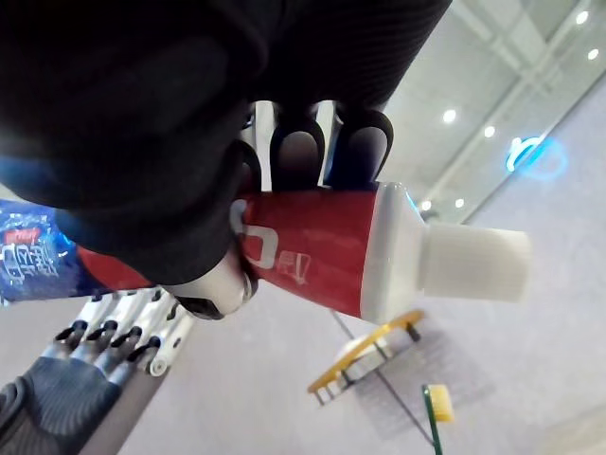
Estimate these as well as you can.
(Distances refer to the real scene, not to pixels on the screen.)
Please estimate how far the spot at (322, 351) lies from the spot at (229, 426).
The actual distance between the spot at (322, 351) and the spot at (229, 426) is close to 36.2 cm.

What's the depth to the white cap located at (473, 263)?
From where the picture was taken, the white cap located at (473, 263) is about 8.0 cm away.

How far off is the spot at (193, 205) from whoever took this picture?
The z-distance from the camera to the spot at (193, 205) is 6.4 cm.

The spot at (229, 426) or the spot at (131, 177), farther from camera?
Of the spot at (229, 426) and the spot at (131, 177), the one sitting further away is the spot at (229, 426).

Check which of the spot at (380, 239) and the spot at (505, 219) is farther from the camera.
Between the spot at (380, 239) and the spot at (505, 219), the more distant from the lens is the spot at (505, 219).

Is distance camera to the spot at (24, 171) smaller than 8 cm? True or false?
True.

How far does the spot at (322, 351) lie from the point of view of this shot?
Relative to the camera, the spot at (322, 351) sits at a depth of 71.1 cm.

